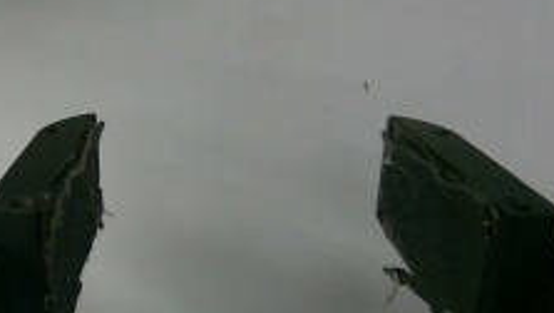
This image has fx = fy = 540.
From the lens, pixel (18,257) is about 6.4 cm away.
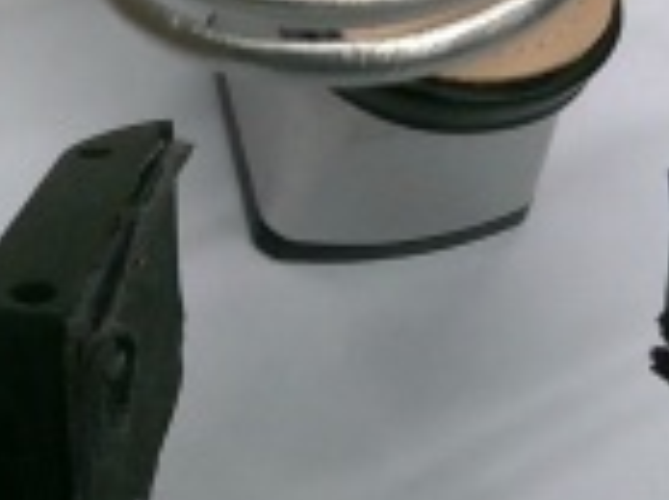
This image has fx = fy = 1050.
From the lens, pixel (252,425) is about 16.1 cm away.
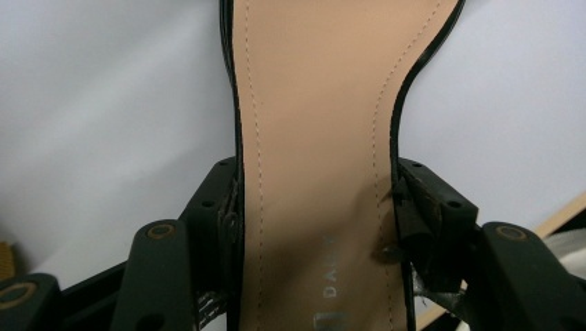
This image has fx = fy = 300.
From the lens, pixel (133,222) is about 11.9 cm away.
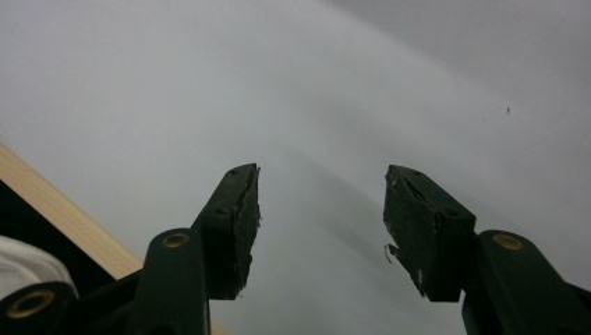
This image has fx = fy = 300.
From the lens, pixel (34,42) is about 18.9 cm away.
